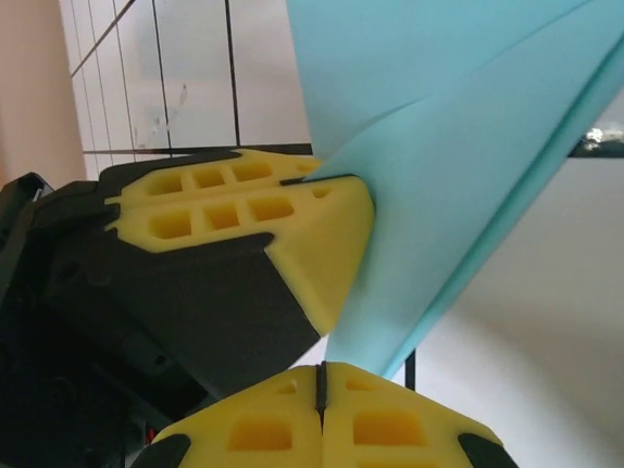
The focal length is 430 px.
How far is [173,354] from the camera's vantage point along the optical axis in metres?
0.098

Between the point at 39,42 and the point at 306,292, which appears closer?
the point at 306,292

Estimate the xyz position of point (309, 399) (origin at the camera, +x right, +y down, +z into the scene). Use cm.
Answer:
(0.0, 2.9, 7.4)

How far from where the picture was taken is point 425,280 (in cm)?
11.2

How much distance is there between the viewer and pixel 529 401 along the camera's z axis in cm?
9.3

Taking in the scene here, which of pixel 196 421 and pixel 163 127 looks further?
pixel 163 127

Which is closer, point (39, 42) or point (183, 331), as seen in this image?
point (183, 331)

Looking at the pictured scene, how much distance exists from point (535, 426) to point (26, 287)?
11.2cm

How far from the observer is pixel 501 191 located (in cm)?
8.9

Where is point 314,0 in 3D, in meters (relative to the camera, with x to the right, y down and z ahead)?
(0.001, -0.071, 0.129)

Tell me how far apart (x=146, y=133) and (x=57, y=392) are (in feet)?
0.846

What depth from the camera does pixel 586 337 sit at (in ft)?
0.264

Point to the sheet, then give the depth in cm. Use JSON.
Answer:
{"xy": [433, 128], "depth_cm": 10.1}

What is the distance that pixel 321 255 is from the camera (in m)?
0.102

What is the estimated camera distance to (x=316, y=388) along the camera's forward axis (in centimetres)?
7.8

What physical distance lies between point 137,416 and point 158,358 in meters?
0.017

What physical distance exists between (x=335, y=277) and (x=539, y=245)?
0.047 meters

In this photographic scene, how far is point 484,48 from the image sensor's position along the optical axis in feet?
0.286
